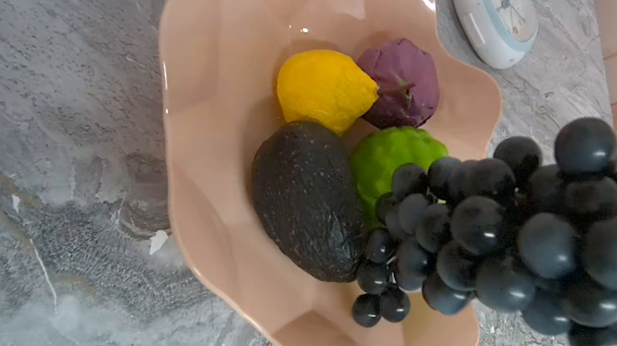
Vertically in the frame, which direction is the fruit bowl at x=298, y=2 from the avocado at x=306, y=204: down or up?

up

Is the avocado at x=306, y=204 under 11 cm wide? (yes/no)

yes

